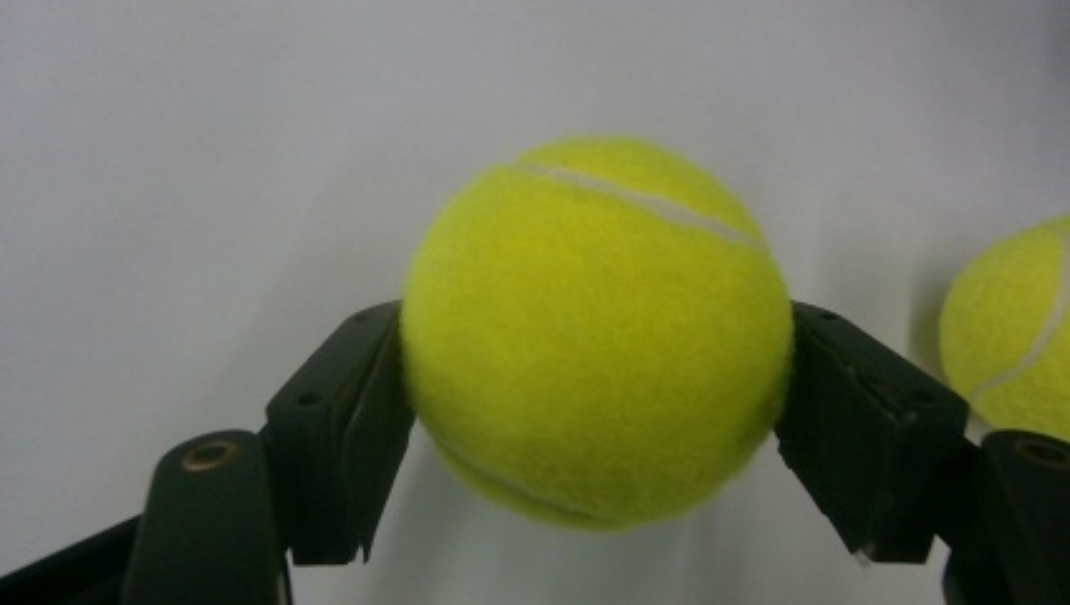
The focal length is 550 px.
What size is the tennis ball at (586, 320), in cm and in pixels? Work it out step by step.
Actual size ≈ 6.0 cm
Edges: (513, 162), (677, 514)
Size in the image = √((677 - 513)² + (514 - 162)²) = 388 px
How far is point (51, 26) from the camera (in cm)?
16.9
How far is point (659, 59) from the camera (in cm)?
20.0
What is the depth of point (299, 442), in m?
0.066
